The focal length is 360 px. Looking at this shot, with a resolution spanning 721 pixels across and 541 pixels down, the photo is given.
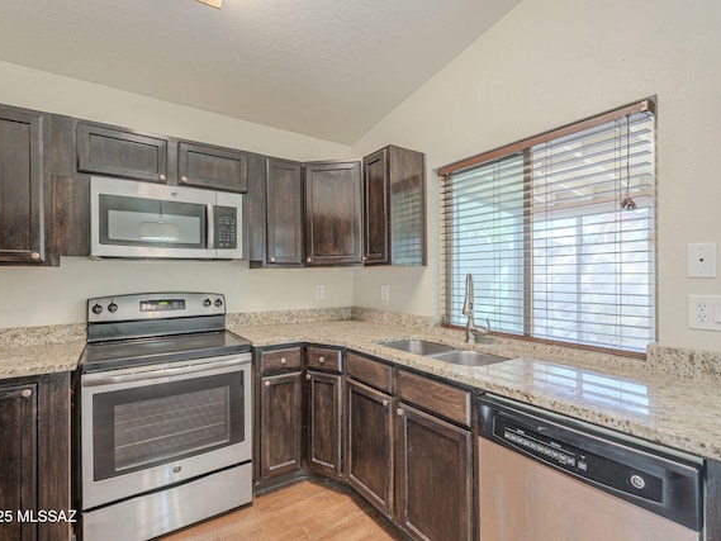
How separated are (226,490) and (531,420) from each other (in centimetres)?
173

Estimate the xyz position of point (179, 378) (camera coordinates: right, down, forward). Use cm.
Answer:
(-94, 56, 191)

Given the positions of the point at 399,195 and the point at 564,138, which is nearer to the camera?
the point at 564,138

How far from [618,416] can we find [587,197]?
1.09 meters

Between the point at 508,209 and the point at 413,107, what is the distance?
1.10 m

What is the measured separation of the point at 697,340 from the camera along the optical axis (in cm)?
131

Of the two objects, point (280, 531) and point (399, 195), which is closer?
point (280, 531)

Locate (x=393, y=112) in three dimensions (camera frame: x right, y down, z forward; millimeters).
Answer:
(257, -1221, 2778)

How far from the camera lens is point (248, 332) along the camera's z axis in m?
2.52

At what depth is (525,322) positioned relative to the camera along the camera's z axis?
195 centimetres

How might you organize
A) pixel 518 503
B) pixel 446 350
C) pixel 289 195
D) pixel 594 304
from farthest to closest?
pixel 289 195 → pixel 446 350 → pixel 594 304 → pixel 518 503

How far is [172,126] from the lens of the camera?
2.55 metres

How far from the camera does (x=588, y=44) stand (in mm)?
1606

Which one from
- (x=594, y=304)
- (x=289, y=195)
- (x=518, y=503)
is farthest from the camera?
(x=289, y=195)

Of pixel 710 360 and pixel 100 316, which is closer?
pixel 710 360

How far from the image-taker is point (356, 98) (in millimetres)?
2627

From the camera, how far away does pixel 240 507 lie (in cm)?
210

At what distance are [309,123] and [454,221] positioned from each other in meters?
1.44

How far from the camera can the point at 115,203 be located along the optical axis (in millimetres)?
2027

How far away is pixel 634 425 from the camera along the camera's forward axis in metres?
0.93

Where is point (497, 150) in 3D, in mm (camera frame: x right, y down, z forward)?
(779, -684, 2029)

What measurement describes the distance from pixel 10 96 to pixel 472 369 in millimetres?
2854

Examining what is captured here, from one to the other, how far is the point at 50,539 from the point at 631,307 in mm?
2752
